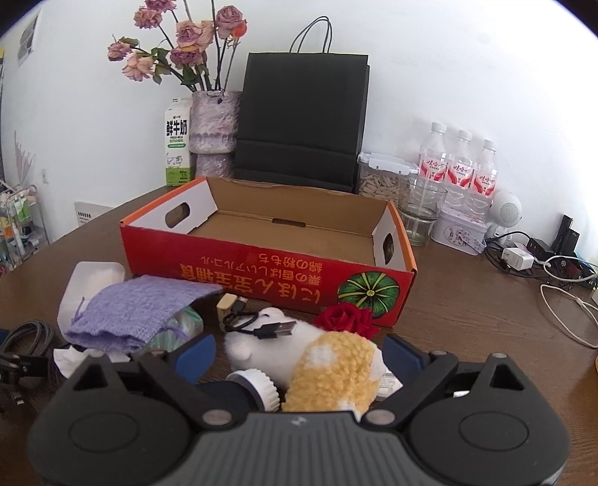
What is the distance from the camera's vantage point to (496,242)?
521 mm

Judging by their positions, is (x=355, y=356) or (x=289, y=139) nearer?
(x=355, y=356)

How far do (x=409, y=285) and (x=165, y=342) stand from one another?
218mm

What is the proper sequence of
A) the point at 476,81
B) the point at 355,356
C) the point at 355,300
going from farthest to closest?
the point at 476,81, the point at 355,300, the point at 355,356

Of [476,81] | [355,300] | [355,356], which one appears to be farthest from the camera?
[476,81]

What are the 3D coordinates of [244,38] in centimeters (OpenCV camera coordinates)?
(-14.0, -57.9, 50.3)

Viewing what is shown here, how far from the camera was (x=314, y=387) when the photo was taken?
156mm

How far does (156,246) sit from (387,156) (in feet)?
1.652

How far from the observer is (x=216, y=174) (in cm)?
60.4

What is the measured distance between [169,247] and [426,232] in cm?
41.4

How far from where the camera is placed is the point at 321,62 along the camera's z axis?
42.1cm

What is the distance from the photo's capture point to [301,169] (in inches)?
21.11

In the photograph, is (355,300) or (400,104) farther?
(400,104)

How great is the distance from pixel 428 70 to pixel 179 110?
59.2 cm

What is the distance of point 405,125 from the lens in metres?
0.526

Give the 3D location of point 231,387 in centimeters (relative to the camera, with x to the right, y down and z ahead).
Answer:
(-4.6, 7.8, 16.9)

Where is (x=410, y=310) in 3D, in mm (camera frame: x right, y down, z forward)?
(132, 48, 311)

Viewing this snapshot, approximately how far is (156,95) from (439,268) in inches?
34.62

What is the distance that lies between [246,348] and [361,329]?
102 millimetres

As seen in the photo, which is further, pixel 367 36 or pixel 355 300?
pixel 367 36

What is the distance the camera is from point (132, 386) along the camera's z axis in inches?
2.88

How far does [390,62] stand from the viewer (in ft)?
1.510

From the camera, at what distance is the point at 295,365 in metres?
0.176
